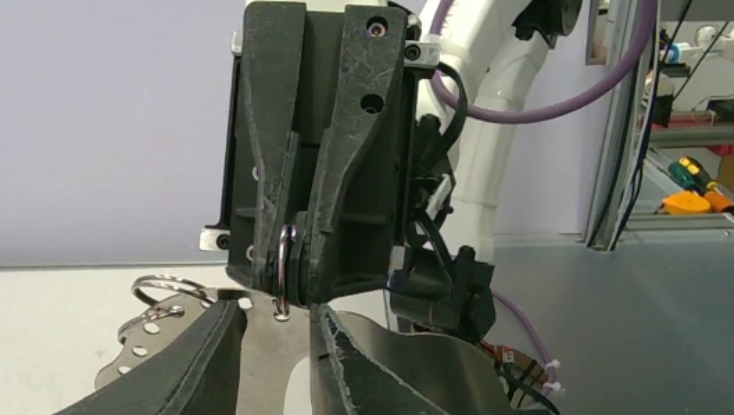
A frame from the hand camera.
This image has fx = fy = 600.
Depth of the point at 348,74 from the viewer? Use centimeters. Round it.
About 21 cm from the camera.
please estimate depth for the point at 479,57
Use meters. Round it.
About 0.42 m.
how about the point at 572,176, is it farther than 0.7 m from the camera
yes
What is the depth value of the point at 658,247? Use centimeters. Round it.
Somewhere near 84 cm.
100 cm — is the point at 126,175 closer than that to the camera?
yes
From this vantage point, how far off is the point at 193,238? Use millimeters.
853 mm.
